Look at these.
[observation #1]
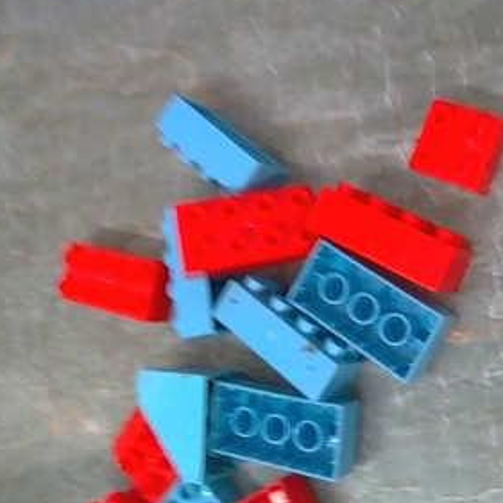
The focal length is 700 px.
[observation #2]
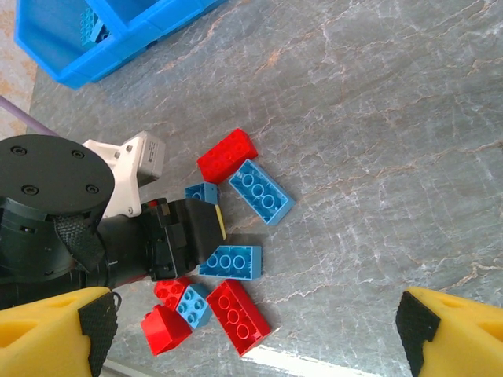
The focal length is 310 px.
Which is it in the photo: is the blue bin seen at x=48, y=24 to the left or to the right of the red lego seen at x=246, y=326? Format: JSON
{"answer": "left"}
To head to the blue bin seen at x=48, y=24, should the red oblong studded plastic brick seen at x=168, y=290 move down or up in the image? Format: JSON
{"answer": "up"}
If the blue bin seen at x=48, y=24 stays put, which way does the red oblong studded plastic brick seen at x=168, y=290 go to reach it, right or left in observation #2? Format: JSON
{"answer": "left"}
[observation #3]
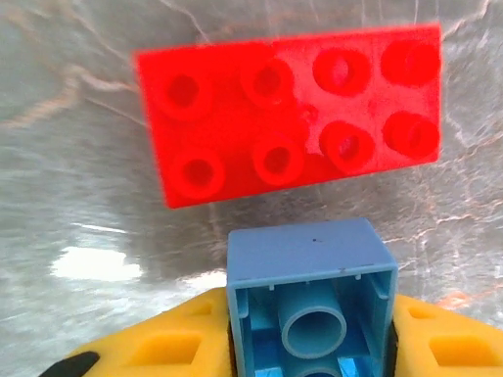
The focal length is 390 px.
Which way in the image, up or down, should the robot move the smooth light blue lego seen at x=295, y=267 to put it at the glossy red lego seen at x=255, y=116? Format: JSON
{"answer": "up"}
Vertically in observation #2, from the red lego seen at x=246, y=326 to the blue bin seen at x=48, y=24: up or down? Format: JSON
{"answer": "up"}
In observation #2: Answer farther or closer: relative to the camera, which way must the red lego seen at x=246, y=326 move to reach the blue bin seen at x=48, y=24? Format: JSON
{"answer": "farther"}
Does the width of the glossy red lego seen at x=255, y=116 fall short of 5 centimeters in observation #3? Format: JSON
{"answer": true}
